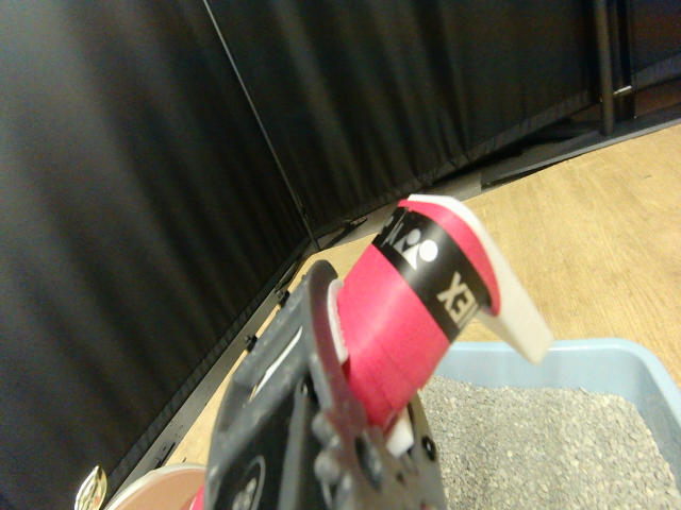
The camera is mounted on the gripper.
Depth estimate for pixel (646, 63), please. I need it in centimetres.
about 44.9cm
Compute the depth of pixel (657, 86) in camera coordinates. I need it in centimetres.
about 45.5cm
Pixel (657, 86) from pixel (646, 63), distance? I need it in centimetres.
about 3.8cm
